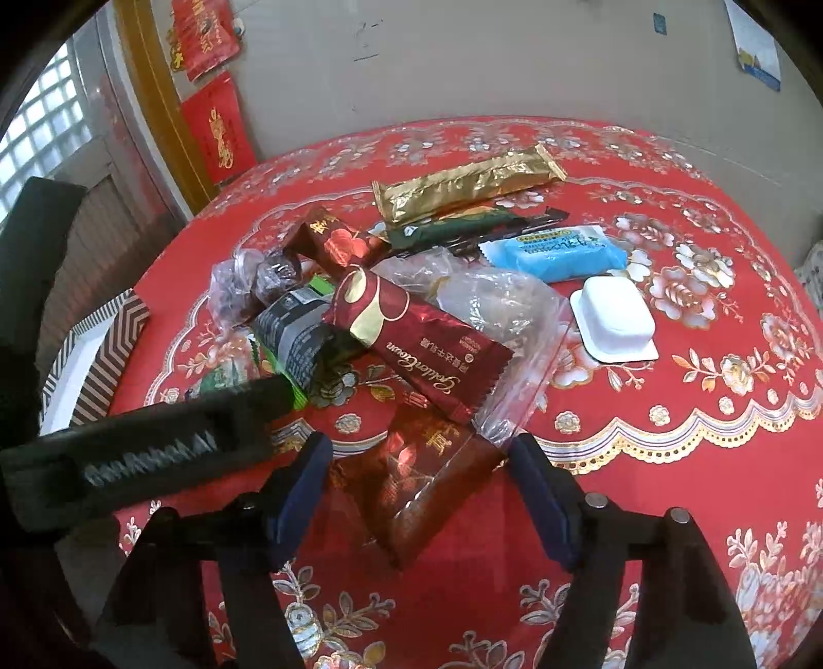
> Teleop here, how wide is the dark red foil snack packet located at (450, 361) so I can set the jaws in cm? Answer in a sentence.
I'd say 2.9 centimeters.
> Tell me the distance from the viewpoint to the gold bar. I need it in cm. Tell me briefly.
Depth: 22.6 centimeters.
